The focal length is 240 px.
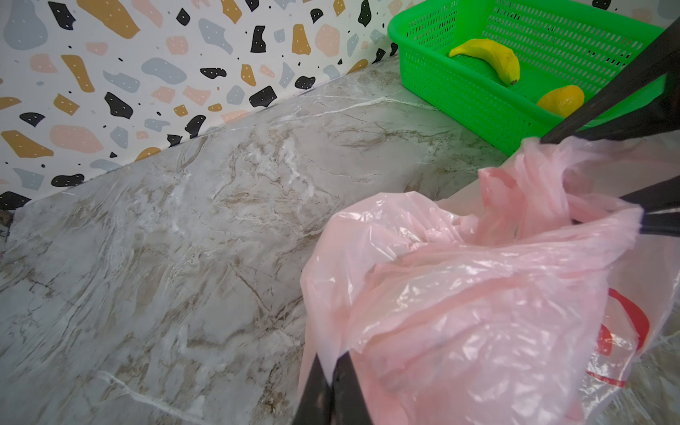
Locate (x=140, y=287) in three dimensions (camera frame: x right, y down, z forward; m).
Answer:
(-0.266, 0.080, 0.326)

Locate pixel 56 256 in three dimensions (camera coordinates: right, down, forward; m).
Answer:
(-0.427, 0.044, 0.365)

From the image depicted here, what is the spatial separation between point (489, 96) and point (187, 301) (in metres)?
0.477

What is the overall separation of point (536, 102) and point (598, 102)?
14.04 inches

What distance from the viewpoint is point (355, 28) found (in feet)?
1.669

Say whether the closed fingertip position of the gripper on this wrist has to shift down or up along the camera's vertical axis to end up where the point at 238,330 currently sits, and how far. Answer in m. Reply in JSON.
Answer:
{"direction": "down", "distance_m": 0.067}

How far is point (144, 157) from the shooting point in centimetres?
48.5

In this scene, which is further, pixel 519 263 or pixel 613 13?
pixel 613 13

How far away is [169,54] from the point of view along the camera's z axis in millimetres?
398

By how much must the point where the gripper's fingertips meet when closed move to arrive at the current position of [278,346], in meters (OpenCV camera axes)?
(-0.065, 0.079, 0.179)

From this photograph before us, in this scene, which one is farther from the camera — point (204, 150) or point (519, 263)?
point (204, 150)

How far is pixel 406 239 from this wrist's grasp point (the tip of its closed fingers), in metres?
0.077

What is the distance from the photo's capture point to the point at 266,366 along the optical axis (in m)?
0.265

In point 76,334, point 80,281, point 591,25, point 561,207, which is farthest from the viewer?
point 591,25

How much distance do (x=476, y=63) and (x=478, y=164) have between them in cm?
26.2

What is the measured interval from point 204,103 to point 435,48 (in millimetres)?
487

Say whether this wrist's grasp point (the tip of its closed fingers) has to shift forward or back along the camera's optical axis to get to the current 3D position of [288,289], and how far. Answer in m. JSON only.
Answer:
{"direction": "forward", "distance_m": 0.211}

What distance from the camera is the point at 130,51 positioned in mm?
373

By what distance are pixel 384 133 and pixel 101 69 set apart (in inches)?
18.13

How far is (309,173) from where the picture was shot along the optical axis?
15.64 inches

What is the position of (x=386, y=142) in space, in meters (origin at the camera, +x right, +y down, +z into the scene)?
(0.088, -0.133, 0.416)

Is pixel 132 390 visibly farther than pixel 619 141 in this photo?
Yes

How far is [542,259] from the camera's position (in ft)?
0.364

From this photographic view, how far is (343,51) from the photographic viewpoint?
0.530 meters

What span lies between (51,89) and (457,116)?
2.085 ft

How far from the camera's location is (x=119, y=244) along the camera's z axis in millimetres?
365

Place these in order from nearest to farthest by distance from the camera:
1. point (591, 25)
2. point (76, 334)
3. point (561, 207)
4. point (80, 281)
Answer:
point (561, 207)
point (76, 334)
point (80, 281)
point (591, 25)
